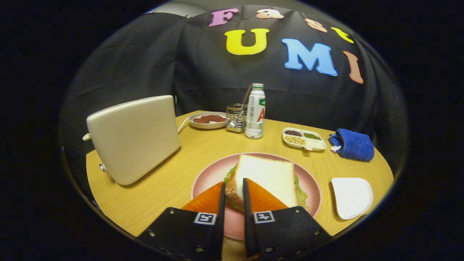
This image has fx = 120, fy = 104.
The round wooden table at pixel (170,181) is at a depth of 19 cm.
From where the picture was taken, the pink plate at pixel (206,177) is about 20 cm away.
From where the picture was taken, the surface at (218,214) is about 7 cm away.
From the look of it, the white bottle at pixel (256,112) is 36 cm from the camera.
The surface at (284,112) and the surface at (201,129) differ in depth, and the closer of them is the surface at (201,129).
The image puts the surface at (269,99) at a depth of 63 cm.
A string stretched from the surface at (299,153) to the white bottle at pixel (256,112) would measure 20 cm.
In this image, the depth of the surface at (313,135) is roughly 37 cm.
